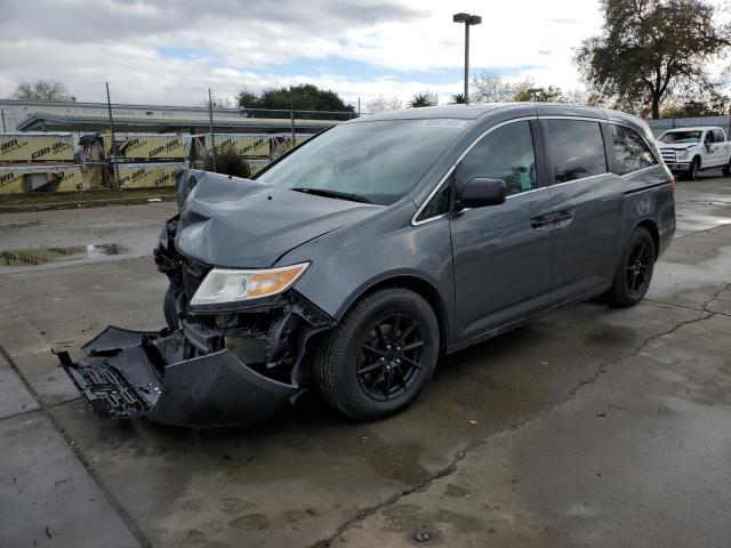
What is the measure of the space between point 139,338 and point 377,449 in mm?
1927

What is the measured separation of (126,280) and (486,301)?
14.9ft

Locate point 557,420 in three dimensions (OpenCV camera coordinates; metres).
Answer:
(1.12, 0.86, 3.50)

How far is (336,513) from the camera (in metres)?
2.66

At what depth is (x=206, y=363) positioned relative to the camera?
2.84 meters

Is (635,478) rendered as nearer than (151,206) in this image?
Yes

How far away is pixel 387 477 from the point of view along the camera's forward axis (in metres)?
2.93

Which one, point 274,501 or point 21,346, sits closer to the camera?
point 274,501

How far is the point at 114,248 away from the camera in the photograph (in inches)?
345

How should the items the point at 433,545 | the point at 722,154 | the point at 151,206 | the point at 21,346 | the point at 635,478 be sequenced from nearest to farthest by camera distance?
the point at 433,545 < the point at 635,478 < the point at 21,346 < the point at 151,206 < the point at 722,154

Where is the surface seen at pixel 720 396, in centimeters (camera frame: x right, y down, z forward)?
(225, 78, 380)

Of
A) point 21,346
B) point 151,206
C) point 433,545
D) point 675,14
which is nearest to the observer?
point 433,545

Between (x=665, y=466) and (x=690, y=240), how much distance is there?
23.7ft

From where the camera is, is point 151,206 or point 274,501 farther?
point 151,206

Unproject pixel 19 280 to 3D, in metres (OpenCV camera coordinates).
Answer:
(-3.88, 0.07, 6.75)

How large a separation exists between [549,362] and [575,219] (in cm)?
107

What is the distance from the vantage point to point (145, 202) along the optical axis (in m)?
15.1

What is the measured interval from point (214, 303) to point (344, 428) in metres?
1.04

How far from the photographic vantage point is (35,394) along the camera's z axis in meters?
3.87

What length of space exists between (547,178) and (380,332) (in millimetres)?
1843

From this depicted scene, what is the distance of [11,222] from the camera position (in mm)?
11688

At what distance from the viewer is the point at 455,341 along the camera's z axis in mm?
3779

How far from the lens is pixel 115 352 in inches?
154
